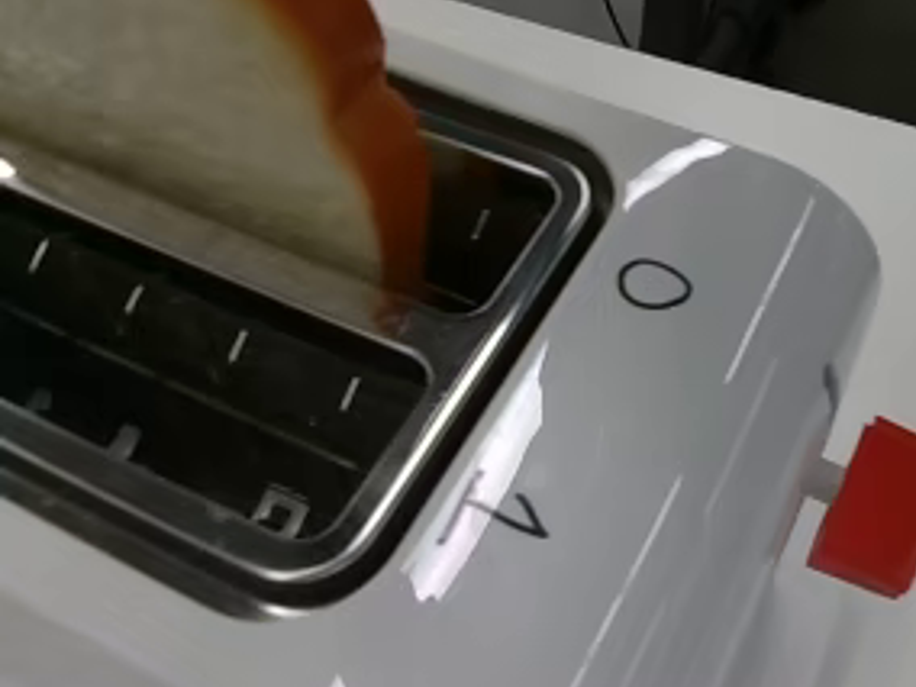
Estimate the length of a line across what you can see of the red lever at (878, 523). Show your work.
True size ≈ 3.3 cm
Opposite edges: (856, 581), (914, 434)
Apparent size = √((914 - 856)² + (581 - 434)²) = 158 px
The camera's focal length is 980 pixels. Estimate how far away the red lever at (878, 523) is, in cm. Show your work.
Depth = focal length · true size / apparent size = 980 · 3.3 / 158 = 20.5 cm
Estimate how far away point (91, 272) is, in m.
0.199
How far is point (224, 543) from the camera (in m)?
0.149
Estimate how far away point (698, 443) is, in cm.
15.7
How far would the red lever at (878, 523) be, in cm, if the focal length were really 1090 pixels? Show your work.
Depth = focal length · true size / apparent size = 1090 · 3.3 / 158 = 22.8 cm
